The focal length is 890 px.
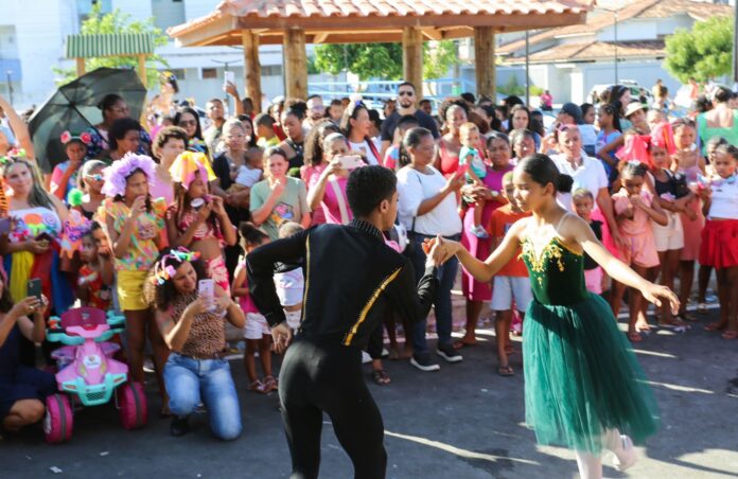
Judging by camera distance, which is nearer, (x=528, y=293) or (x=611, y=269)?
(x=611, y=269)

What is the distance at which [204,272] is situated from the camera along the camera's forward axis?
6.29 m

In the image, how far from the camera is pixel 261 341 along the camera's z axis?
6871 mm

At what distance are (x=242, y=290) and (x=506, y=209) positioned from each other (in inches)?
90.1

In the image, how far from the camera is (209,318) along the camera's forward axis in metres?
6.18

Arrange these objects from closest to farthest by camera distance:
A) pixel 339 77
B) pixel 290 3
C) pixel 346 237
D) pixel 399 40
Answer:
1. pixel 346 237
2. pixel 290 3
3. pixel 399 40
4. pixel 339 77

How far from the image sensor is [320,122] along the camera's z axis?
7836mm

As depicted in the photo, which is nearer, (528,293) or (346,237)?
(346,237)

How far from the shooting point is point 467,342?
25.9 ft

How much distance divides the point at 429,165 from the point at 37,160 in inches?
145

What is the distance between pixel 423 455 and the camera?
561cm

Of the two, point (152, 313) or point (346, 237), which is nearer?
point (346, 237)

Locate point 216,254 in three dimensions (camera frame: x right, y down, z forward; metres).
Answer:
(-1.17, 0.12, 6.88)

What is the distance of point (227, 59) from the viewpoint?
5697 cm

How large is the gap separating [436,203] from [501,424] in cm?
193

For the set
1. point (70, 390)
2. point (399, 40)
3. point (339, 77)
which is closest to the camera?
point (70, 390)

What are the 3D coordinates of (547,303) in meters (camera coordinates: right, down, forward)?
(0.97, 0.35, 4.88)

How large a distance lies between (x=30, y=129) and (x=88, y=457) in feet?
12.8

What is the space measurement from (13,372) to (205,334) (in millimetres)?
1329

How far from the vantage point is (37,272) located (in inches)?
269

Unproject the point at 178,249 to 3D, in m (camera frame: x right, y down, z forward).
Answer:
(-1.34, 0.07, 6.31)

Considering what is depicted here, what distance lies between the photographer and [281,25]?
1267 cm

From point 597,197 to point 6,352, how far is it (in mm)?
4996
